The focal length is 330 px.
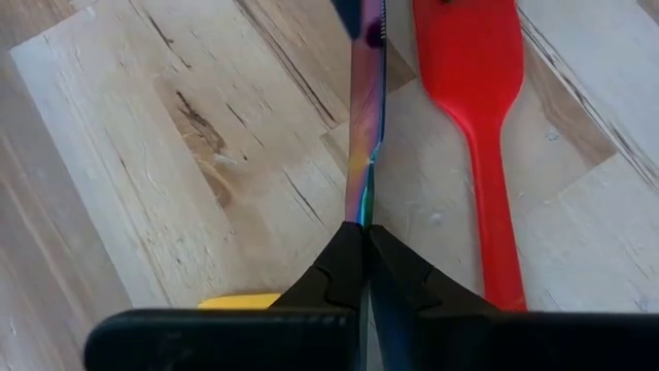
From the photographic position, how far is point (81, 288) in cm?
11.6

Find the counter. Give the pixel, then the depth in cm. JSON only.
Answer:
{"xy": [155, 166], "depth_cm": 12.1}

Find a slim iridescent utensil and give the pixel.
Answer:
(368, 114)

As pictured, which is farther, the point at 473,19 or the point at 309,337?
the point at 473,19

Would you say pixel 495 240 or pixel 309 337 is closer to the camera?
pixel 309 337

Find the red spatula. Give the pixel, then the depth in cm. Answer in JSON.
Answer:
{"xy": [476, 72], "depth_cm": 12.1}

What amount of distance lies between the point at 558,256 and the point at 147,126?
0.507 feet

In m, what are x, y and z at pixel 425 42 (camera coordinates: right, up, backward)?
(0.035, 0.054, -0.123)

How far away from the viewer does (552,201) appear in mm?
117

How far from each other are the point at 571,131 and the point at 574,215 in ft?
0.10

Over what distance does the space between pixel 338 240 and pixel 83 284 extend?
0.10 meters

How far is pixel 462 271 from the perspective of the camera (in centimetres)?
11.6

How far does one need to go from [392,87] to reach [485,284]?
0.255 ft

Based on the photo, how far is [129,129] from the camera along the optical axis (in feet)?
0.40

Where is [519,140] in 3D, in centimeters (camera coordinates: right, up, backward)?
(6.8, 1.7, -11.9)

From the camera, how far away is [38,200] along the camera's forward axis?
119mm

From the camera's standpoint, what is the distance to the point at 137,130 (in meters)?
0.12

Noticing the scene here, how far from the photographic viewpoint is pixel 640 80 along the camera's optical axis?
0.12m

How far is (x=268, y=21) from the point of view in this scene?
0.13 m
